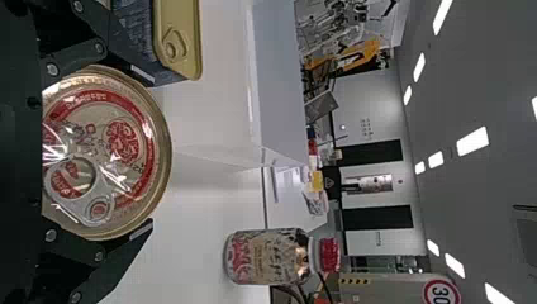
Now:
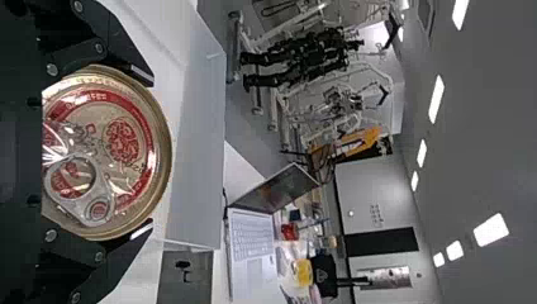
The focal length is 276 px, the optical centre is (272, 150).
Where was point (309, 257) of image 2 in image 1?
[319, 168]
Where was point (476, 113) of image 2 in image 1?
[484, 25]
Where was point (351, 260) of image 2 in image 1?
[342, 169]
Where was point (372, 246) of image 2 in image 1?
[361, 157]
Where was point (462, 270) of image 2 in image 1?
[440, 177]
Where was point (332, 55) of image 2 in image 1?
out of view
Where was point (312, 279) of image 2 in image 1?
[322, 185]
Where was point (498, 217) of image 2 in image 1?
[482, 129]
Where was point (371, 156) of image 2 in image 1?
[368, 70]
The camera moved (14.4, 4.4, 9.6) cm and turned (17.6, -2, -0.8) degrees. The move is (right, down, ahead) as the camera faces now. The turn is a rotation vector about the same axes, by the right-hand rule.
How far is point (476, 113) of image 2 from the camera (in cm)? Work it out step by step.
Match in image 1: (484, 25)
Lens distortion: small
Without the rotation = (484, 25) rotated by (-17.6, 2, 0.8) degrees = (482, 118)
Parallax in x = 482 - 476 = 6 px, too small to triangulate
Estimated depth ~ 363.1 cm
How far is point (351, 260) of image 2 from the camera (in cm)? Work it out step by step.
Match in image 1: (342, 169)
Lens distortion: small
Without the rotation = (342, 169) rotated by (-17.6, 2, 0.8) degrees = (357, 261)
Parallax in x = 357 - 351 = 6 px, too small to triangulate
Estimated depth ~ 750.0 cm
